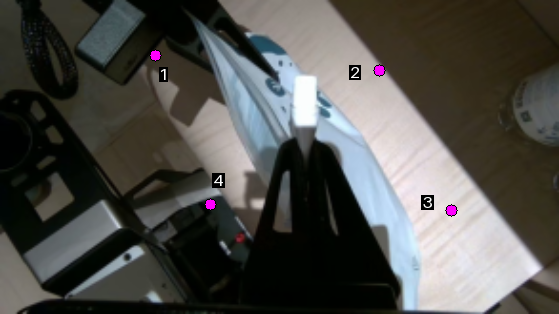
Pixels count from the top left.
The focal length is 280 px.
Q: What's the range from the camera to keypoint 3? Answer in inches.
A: 10.6 inches
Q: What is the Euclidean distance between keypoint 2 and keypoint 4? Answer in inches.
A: 25.1 inches
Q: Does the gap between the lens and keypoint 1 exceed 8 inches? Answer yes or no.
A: Yes
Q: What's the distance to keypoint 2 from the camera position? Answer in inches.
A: 11.2 inches
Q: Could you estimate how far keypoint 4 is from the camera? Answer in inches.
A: 31.6 inches
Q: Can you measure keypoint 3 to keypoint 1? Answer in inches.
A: 13.2 inches
